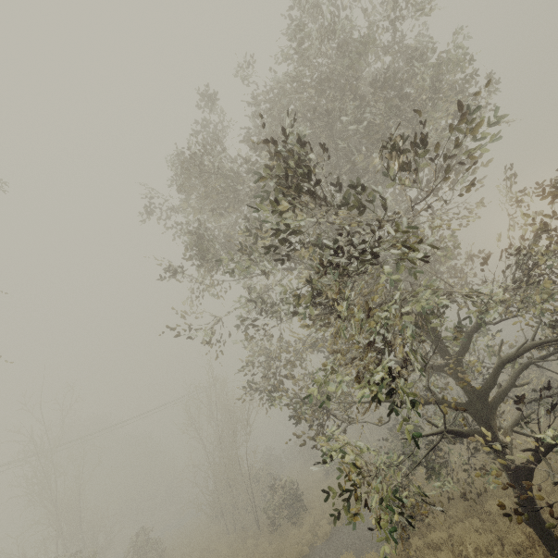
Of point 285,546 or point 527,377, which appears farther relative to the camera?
point 527,377

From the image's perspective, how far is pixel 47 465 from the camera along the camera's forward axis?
80.0 feet

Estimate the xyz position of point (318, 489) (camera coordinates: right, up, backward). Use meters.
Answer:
(2.77, -14.49, -20.69)

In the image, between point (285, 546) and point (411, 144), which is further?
point (285, 546)

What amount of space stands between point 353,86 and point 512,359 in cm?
756

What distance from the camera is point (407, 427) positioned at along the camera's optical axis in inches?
139

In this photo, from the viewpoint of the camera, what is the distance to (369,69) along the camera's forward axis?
8.25 metres

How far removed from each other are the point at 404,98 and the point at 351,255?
6.33 meters

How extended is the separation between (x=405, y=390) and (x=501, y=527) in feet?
29.8

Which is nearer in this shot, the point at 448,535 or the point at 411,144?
the point at 411,144

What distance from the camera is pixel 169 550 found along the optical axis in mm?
24443

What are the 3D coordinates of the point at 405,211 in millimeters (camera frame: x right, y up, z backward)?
(3774, 2024, -8753)

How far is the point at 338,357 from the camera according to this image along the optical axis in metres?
4.69

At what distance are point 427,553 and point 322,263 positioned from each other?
10780 mm

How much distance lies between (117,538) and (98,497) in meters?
8.63

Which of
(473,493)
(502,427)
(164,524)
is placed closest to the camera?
(502,427)

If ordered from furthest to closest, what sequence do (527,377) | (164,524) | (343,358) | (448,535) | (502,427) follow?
1. (164,524)
2. (527,377)
3. (448,535)
4. (502,427)
5. (343,358)

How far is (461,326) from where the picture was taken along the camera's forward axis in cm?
649
